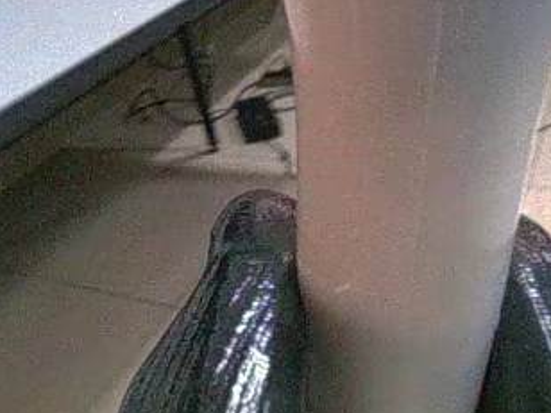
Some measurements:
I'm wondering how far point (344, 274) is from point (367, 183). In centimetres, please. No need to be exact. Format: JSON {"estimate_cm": 1}
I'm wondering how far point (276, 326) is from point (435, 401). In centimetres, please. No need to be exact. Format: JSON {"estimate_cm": 2}
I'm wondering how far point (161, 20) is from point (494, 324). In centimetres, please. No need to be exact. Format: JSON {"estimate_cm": 52}
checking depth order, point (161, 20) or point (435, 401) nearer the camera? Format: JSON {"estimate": "point (435, 401)"}
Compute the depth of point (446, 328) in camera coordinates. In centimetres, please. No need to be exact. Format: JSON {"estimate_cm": 7}
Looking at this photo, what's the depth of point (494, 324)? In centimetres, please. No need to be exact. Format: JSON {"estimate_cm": 7}
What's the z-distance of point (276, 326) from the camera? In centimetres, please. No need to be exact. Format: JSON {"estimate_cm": 6}
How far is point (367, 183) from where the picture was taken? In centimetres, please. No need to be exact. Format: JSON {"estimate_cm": 6}
